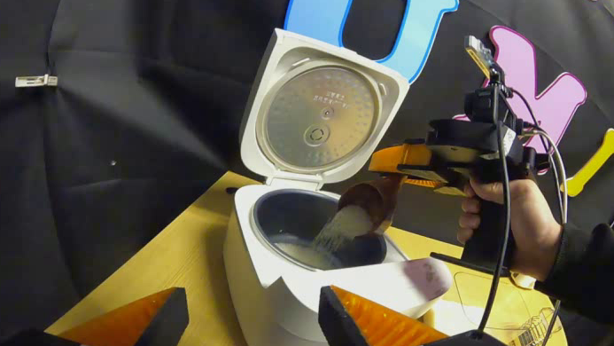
* **point (98, 200) observed depth:** 583 mm
* **farther of point (442, 203) and point (58, 124):** point (442, 203)
* **distance point (369, 96) to point (318, 74):** 99 mm
* **more distant: point (246, 272) or point (283, 125):** point (283, 125)
* **point (98, 200) distance from point (246, 272):** 548 mm
* **depth to point (318, 74):** 372 mm
* **sensor-to-point (369, 96) distance:** 426 mm
